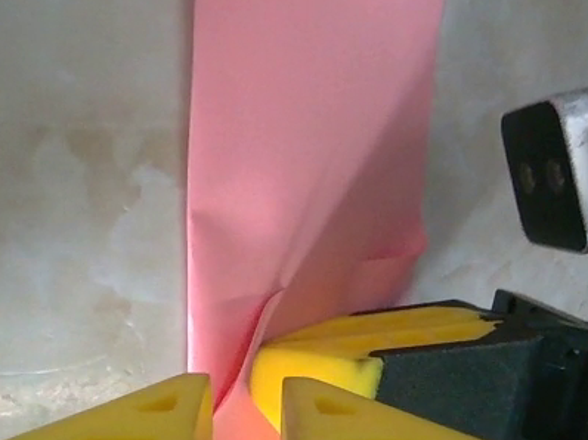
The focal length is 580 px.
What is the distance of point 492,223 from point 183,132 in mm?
160

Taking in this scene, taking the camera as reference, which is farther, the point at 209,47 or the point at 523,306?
the point at 523,306

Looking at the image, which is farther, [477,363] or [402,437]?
[477,363]

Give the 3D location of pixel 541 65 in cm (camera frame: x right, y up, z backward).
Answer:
(10.1, 6.3, -24.3)

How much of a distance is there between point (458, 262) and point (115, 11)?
169 millimetres

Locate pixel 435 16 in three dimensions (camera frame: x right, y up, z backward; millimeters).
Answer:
(44, 64, -184)

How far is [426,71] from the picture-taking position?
0.617 ft

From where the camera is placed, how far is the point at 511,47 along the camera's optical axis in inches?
8.78

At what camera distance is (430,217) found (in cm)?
21.1

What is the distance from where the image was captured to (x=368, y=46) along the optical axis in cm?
16.6

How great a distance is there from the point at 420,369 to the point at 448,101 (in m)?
0.101

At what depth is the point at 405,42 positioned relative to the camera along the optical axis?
0.177 metres

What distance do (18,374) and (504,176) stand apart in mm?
197

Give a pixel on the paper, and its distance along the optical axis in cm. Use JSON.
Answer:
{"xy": [310, 70], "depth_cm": 15.2}

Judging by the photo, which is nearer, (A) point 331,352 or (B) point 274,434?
(A) point 331,352

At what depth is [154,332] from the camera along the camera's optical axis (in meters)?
0.137

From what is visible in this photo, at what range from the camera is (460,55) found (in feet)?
0.655

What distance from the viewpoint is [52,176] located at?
109 millimetres
